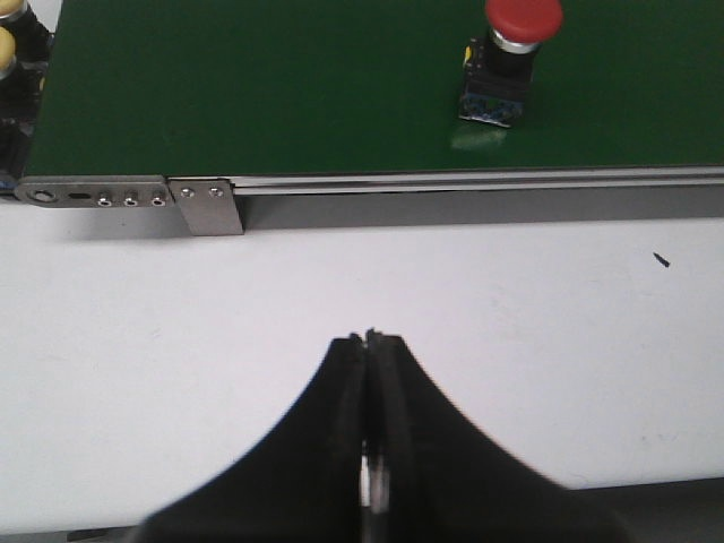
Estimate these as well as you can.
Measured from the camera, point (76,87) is 326 mm away.
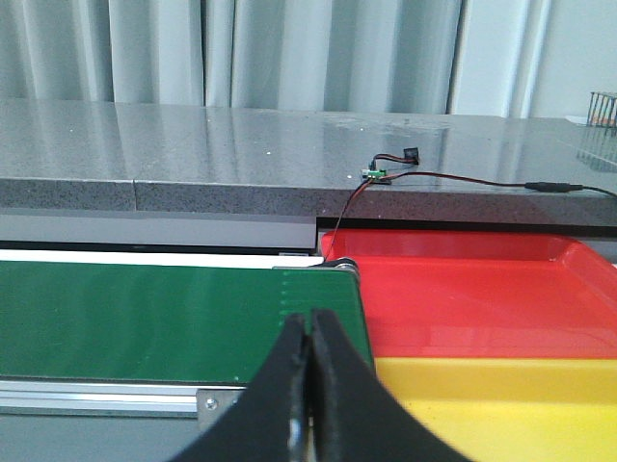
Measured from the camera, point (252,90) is 1240 mm away.
